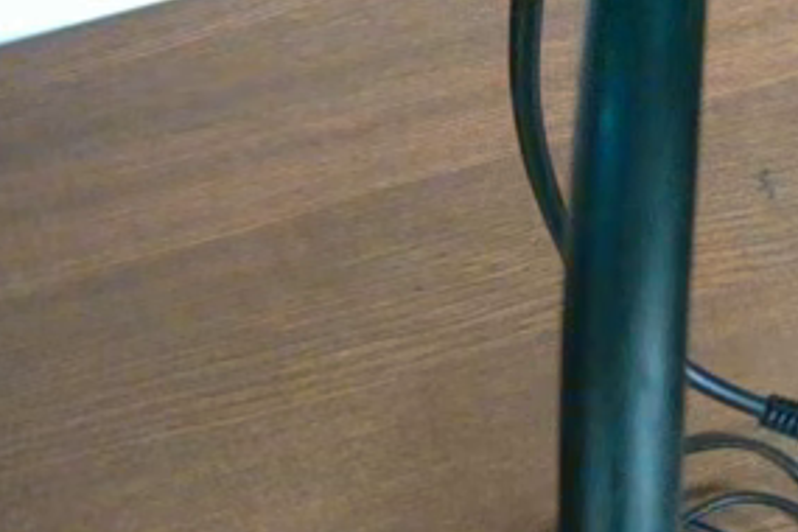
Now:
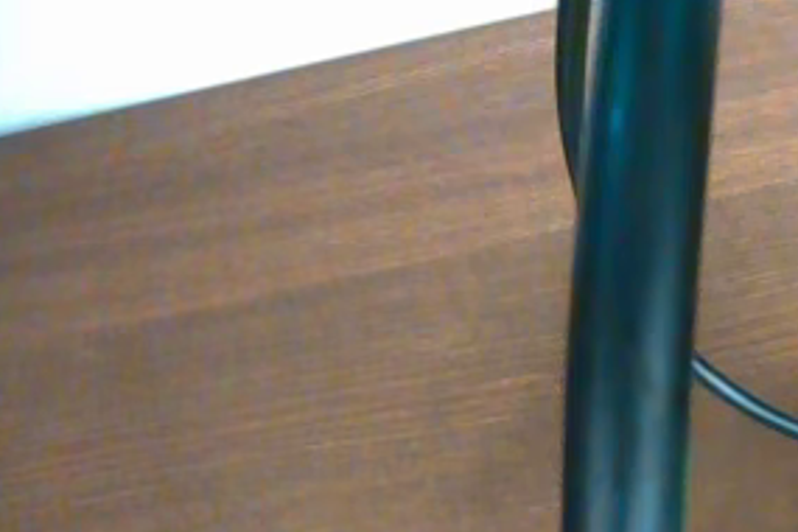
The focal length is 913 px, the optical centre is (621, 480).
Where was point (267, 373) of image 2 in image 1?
[82, 364]
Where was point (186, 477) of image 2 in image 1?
[2, 484]
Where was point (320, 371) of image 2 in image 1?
[141, 357]
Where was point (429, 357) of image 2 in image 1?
[260, 332]
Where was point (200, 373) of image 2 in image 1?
[5, 370]
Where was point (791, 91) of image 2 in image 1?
hidden
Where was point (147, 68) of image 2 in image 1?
out of view
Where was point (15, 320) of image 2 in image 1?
out of view
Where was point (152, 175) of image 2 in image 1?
out of view
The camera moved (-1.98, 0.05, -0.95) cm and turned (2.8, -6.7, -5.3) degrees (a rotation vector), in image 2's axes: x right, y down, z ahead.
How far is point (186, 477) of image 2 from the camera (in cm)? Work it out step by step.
Match in image 1: (2, 484)
Lens distortion: too large to triangulate
Estimated depth: about 52.2 cm
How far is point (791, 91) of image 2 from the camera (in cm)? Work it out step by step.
Match in image 1: hidden, so can't triangulate
Estimated depth: about 53.0 cm
